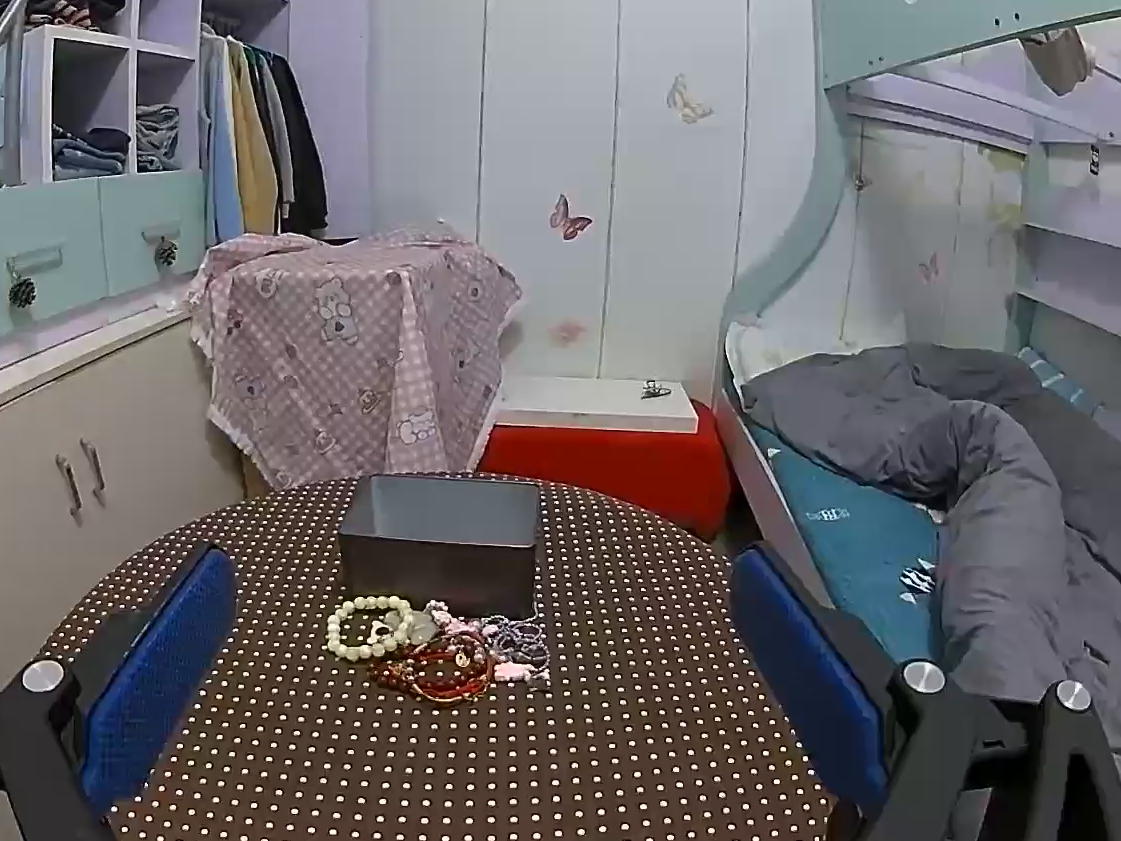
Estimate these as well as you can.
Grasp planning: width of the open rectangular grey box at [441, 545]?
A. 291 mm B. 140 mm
B

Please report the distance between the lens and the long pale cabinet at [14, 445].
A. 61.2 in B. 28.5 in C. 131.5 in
B

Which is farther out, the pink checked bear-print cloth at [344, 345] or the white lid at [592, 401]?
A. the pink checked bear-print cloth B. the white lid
B

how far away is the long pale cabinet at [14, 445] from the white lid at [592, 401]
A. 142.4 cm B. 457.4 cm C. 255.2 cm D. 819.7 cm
A

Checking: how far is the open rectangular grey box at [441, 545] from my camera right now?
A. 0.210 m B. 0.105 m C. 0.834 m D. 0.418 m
D

